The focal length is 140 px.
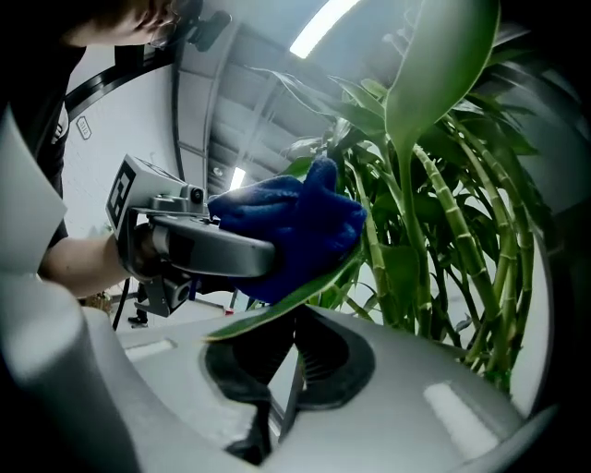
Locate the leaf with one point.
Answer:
(434,83)

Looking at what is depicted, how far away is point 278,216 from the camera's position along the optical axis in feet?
0.340

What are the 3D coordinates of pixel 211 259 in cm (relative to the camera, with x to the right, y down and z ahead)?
(-6.4, 1.8, 9.6)

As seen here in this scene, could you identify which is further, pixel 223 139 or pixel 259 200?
pixel 223 139

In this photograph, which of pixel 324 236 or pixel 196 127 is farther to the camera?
pixel 196 127

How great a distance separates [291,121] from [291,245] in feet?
7.554

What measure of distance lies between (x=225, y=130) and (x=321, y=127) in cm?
160.8

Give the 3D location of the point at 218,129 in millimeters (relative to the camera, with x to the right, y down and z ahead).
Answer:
(-1346, -1840, 1884)

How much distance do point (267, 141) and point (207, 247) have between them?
2556 millimetres

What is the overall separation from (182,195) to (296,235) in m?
0.147

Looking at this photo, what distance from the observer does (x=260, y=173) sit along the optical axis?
2.753m

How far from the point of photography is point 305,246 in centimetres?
9.9

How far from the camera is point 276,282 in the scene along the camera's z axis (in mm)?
107

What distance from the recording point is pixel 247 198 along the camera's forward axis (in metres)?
0.110

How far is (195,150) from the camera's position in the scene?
1.912m

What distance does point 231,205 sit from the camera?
0.110 m

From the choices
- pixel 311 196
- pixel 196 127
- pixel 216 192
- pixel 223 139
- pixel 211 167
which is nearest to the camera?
pixel 311 196

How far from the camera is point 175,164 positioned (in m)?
2.487
